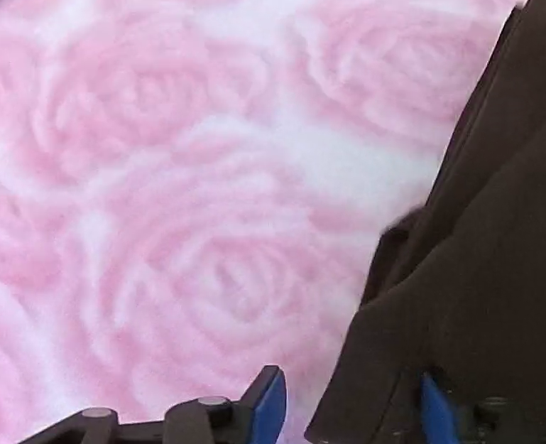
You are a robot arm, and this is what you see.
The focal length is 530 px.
**Question:** At what distance from the camera does point (41,285) appear? Report lengths in centimeters.
**Answer:** Around 19.4 cm.

**Question:** Depth estimate for point (116,196), please. Report lengths in centimeters.
**Answer:** Around 21.1 cm.

**Question:** Point (24,334) is how far from the camera? Report lengths in centimeters.
**Answer:** Around 18.4 cm.

**Question:** What's the 3D distance point (136,158) to point (116,196)? Report lengths in centimeters.
**Answer:** Around 2.0 cm.

**Question:** What is the depth separation between point (388,336) and point (169,173), the farther of the two? Report lengths in centimeters.
**Answer:** Around 6.2 cm.

